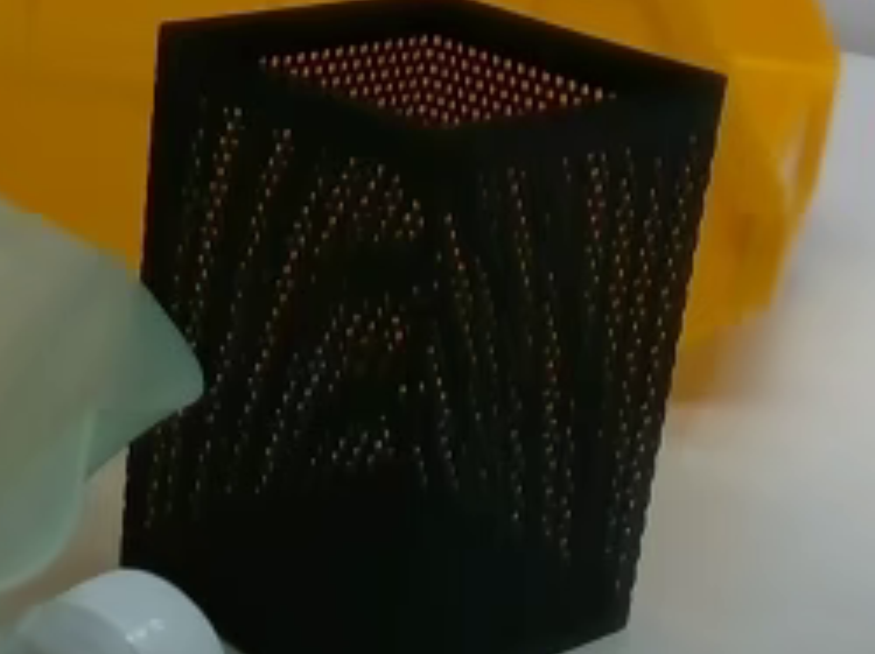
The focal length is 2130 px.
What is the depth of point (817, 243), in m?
0.630
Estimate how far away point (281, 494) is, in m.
0.373
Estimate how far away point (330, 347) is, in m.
0.354
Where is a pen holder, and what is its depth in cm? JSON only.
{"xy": [421, 204], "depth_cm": 33.0}
